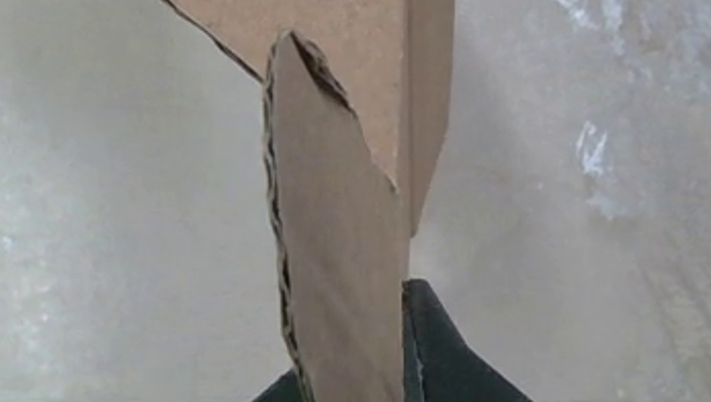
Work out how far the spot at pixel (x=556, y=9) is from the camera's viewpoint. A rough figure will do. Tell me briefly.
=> The spot at pixel (x=556, y=9) sits 41 centimetres from the camera.
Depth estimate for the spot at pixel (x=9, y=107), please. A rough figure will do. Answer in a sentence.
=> The estimated depth of the spot at pixel (x=9, y=107) from the camera is 42 centimetres.
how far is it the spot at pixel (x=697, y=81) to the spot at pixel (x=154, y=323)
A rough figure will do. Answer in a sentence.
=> The Euclidean distance from the spot at pixel (x=697, y=81) to the spot at pixel (x=154, y=323) measures 26 centimetres.
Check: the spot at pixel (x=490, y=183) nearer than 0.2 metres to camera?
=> No
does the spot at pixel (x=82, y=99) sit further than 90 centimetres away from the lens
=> No
